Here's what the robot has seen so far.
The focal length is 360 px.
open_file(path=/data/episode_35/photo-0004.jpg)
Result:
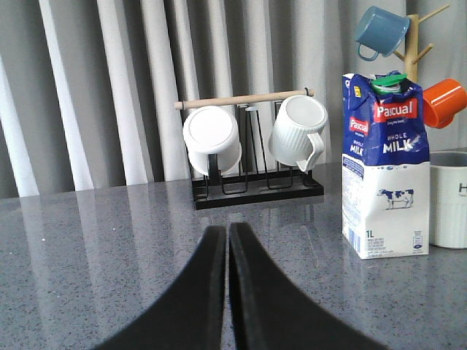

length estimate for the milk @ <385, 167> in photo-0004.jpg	18 cm
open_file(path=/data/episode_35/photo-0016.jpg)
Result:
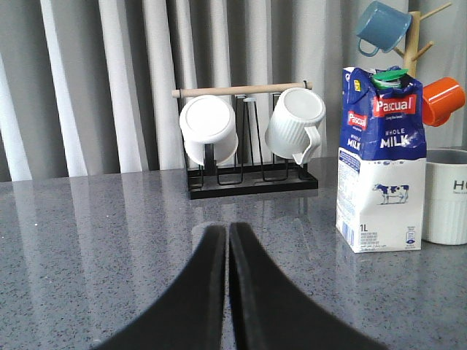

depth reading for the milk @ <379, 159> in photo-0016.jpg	37 cm
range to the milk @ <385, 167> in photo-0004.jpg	37 cm
